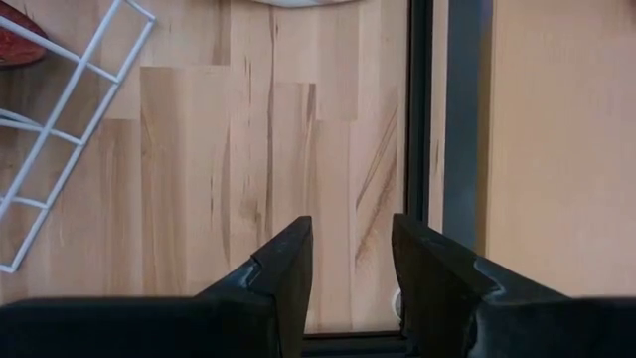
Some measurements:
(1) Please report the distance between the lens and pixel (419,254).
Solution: 3.1 inches
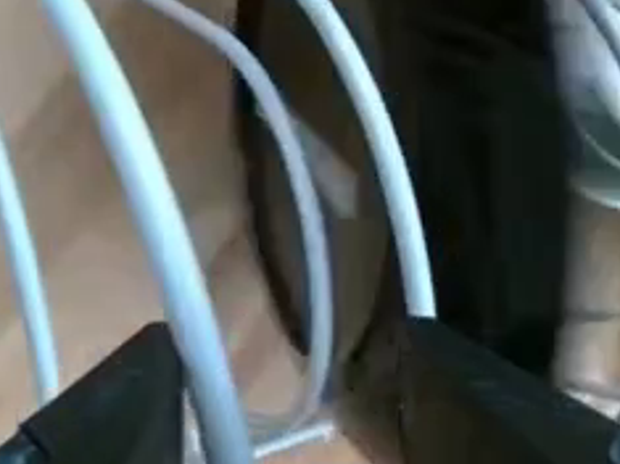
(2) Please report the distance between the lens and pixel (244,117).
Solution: 13.8 inches
